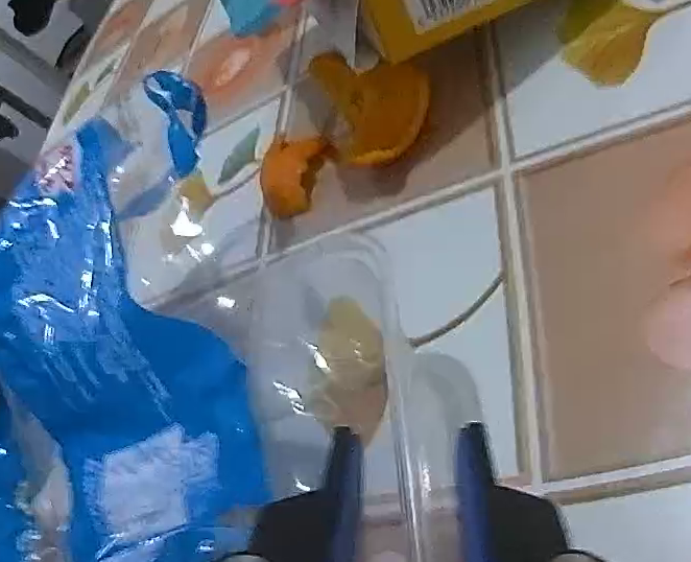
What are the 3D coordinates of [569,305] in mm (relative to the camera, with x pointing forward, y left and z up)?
(167, -61, -7)

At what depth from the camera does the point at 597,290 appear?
0.163m

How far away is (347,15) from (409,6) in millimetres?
21

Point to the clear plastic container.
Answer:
(367, 335)

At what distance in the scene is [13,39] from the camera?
1.250 m

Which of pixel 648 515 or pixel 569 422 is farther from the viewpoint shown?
pixel 569 422

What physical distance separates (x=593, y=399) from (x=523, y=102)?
0.109 m

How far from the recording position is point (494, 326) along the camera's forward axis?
17.9 centimetres

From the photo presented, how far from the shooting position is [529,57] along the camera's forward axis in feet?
0.713

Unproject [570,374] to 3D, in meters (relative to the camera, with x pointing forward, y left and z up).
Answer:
(0.158, -0.058, -0.024)

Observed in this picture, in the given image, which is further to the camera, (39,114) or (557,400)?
(39,114)

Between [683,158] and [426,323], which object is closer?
[683,158]

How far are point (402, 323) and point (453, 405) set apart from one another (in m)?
0.035

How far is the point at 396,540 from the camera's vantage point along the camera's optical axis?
0.168 meters

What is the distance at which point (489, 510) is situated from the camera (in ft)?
0.299

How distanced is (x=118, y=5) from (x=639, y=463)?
0.665 metres

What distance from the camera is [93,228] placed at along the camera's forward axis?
0.166m

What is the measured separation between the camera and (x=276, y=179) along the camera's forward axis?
255mm
